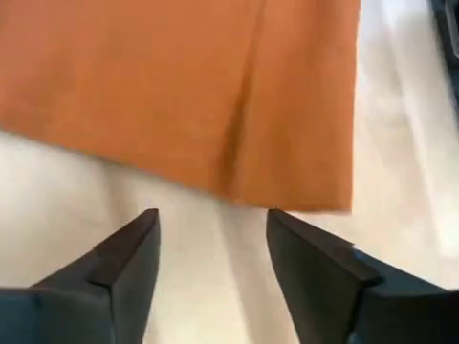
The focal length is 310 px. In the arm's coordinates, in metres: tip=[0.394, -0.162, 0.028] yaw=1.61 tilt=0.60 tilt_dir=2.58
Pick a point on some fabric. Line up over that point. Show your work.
Fabric: at (195, 89)
Spot straight below the gripper: (185, 226)
Error right in the picture ≈ 0.002 m
Error up in the picture ≈ 0.062 m
Picture right, in the arm's axes = (cos(yaw), sin(yaw)) = (cos(1.61), sin(1.61)) = (-0.039, 0.999)
Picture up, in the arm's axes = (-sin(yaw), cos(yaw)) = (-0.999, -0.039)
Move = error right × picture right + error up × picture up = 0.002 × (-0.039, 0.999) + 0.062 × (-0.999, -0.039) = (-0.062, 0.000) m
Goal = tip + move = (0.394, -0.162) + (-0.062, 0.000) = (0.332, -0.162) m
Length of the move = √((-0.062)² + 0.000²) = 0.062 m
Lined up before moving (within 0.02 m)? 0.062 ≥ 0.02, so no
